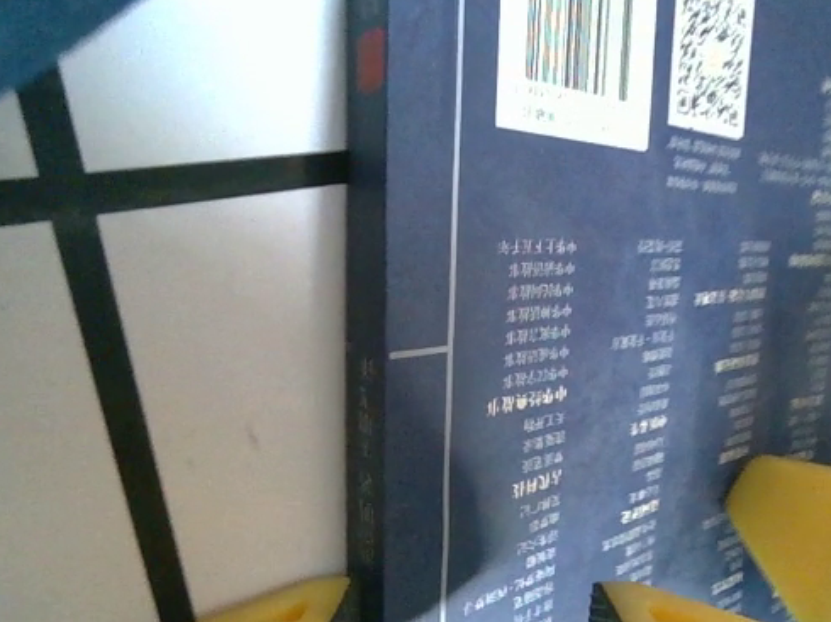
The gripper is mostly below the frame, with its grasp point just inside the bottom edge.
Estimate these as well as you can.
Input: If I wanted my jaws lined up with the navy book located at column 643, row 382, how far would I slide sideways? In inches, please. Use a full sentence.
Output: The side offset from the fingertips to the navy book located at column 643, row 382 works out to 1 in to the right.
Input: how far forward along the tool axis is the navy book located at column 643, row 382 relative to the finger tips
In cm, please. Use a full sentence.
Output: In the gripper's forward direction, the gap from the tips to the navy book located at column 643, row 382 measures 4 cm.
